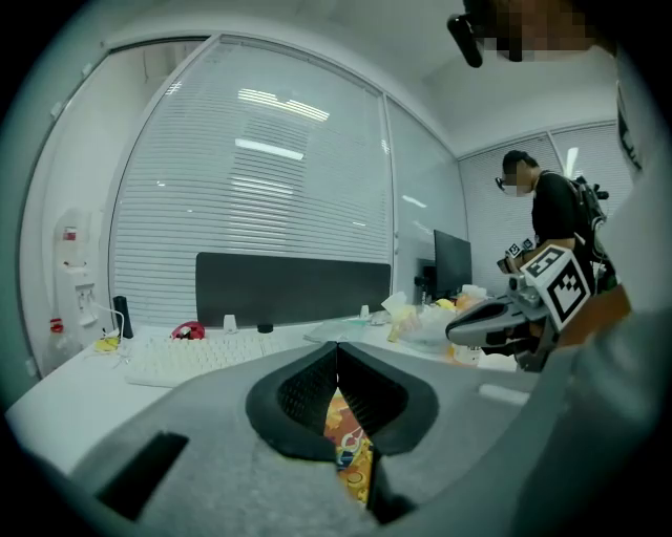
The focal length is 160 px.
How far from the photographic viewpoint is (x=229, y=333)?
429 millimetres

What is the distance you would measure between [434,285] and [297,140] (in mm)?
1021

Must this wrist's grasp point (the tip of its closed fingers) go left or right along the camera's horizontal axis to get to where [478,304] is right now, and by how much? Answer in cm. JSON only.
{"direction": "right", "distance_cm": 21.5}

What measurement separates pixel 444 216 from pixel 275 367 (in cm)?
157.7

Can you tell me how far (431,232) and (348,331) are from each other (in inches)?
39.46

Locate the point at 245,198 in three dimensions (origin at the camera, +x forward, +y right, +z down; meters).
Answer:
(0.494, -0.321, -0.237)

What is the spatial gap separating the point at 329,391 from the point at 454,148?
2548mm

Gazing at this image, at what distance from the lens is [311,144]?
61.1 centimetres

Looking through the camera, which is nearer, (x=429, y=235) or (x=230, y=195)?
(x=230, y=195)

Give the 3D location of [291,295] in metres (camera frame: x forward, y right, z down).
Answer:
(0.544, -0.157, 0.107)

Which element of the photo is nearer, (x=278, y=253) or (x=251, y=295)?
(x=251, y=295)

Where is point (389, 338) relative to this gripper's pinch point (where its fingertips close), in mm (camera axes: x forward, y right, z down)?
(363, 165, 184)

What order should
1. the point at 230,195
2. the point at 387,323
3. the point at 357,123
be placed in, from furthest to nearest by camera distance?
the point at 357,123
the point at 387,323
the point at 230,195

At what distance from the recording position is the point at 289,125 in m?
0.557

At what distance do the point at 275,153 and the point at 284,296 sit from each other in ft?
1.847

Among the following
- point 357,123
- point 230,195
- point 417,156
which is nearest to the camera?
point 230,195

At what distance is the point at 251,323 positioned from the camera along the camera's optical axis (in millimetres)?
480

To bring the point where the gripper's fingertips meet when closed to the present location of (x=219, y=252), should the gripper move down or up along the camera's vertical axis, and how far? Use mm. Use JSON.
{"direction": "up", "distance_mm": 97}

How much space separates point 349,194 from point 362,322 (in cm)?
57.5

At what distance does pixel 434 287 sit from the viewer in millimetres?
820

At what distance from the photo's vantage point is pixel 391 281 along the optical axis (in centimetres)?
82.8

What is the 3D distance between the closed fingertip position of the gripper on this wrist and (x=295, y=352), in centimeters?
4.1

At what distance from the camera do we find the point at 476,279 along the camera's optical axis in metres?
1.362

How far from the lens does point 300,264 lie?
558 millimetres

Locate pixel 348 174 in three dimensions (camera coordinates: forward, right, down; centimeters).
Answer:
(70.6, 6.0, -44.2)

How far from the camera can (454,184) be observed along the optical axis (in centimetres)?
135.4

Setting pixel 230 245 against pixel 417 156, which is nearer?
pixel 230 245
